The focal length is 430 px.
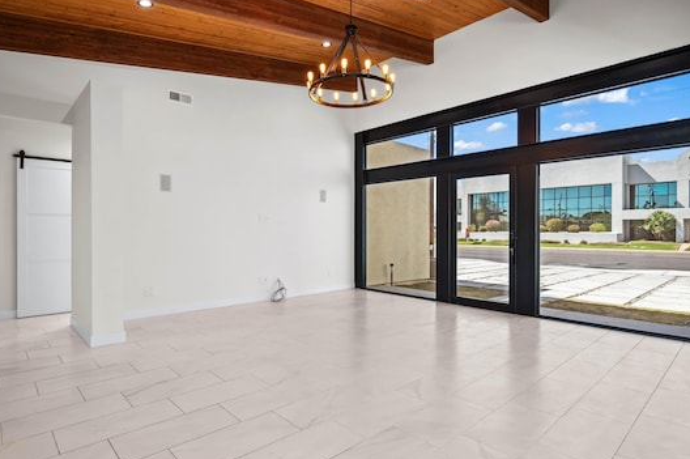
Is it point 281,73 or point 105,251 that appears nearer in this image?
point 105,251

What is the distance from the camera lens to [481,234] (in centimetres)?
676

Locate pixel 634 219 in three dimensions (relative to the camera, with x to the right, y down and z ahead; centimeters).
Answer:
(357, -13, 533)

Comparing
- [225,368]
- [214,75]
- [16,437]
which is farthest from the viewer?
[214,75]

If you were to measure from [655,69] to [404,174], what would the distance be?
12.8ft

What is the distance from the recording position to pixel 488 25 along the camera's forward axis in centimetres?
634

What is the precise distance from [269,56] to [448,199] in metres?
3.77

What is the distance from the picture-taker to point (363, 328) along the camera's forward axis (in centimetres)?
543

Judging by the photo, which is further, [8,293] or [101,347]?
[8,293]

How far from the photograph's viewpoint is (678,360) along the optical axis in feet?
13.5

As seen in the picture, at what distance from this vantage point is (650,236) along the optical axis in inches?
205

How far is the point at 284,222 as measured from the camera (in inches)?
303

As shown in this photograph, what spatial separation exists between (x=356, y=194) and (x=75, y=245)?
16.8ft

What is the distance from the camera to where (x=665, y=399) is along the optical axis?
3.21m

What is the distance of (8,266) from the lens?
6.01 m

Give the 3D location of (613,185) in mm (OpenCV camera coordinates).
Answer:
(3416, -565, 5493)

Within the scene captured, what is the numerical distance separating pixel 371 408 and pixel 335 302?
13.7 ft

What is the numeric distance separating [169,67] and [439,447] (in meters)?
6.06

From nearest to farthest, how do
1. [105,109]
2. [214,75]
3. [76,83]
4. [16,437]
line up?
1. [16,437]
2. [105,109]
3. [76,83]
4. [214,75]

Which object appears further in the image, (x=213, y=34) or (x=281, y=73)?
(x=281, y=73)

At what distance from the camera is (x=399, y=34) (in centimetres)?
653

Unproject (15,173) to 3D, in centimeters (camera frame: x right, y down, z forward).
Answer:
(-471, -80, 605)

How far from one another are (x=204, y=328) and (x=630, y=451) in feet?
14.8
